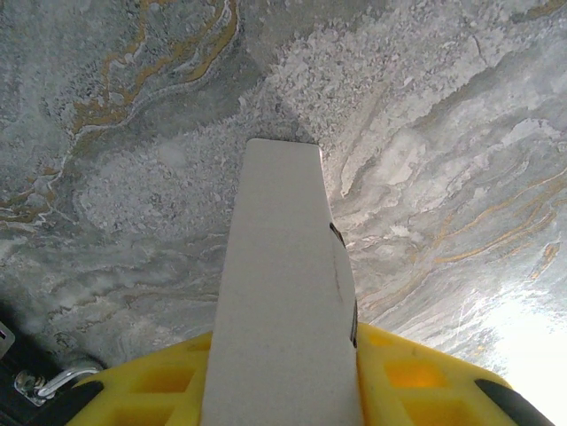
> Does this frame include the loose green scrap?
nope
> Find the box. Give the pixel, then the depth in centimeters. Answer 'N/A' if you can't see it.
[283, 293], 8 cm
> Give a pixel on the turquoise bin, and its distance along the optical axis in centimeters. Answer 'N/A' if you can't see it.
N/A
